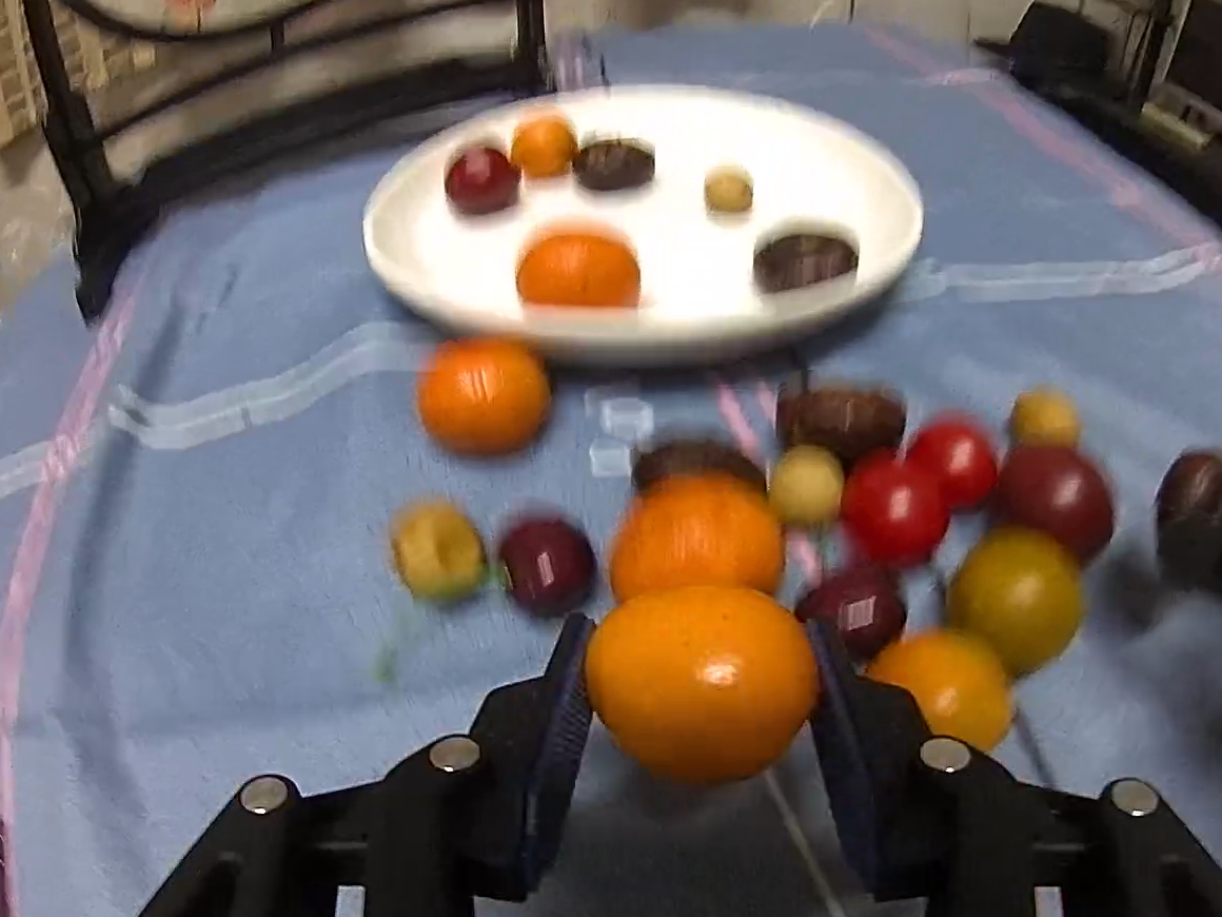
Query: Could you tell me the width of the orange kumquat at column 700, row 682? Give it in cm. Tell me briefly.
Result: About 3.7 centimeters, judging by the image.
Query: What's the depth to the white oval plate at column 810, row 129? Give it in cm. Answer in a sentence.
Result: The depth is 32.5 centimeters.
